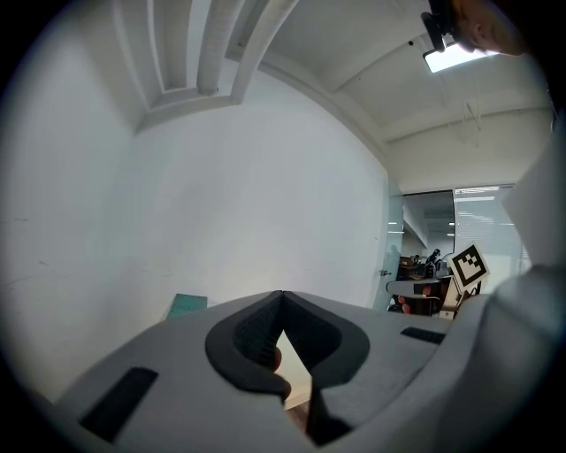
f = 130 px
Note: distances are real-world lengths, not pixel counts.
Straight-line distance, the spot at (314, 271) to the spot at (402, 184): 241.1 cm.
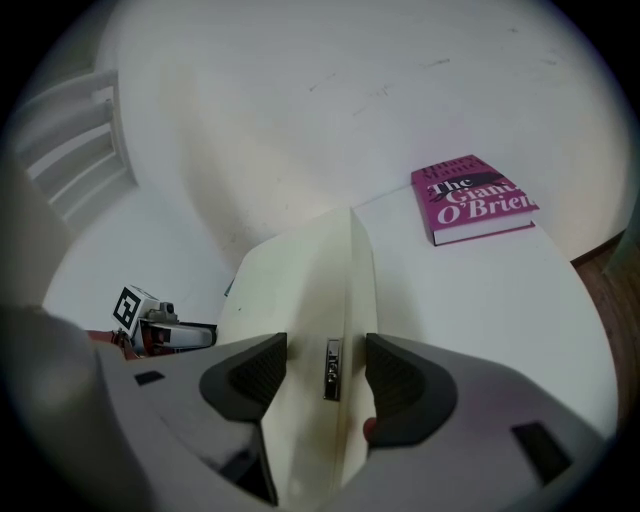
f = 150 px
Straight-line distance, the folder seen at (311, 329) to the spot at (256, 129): 47.0 cm.
